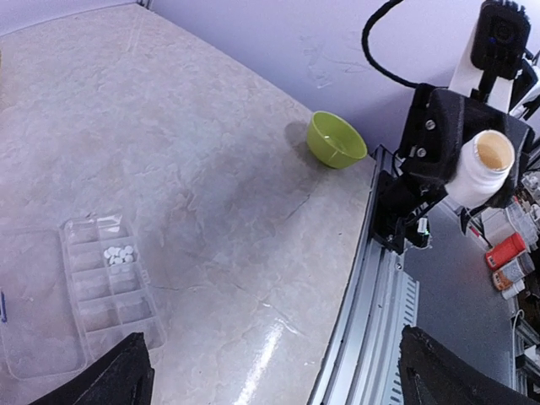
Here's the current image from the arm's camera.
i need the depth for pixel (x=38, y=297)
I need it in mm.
187 millimeters
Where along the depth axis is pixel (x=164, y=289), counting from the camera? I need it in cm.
25.2 centimeters
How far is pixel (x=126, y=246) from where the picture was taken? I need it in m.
0.257 meters
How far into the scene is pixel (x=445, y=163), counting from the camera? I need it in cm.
13.3 centimeters
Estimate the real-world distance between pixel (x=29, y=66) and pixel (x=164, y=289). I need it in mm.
401 millimeters
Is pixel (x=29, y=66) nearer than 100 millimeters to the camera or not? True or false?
false
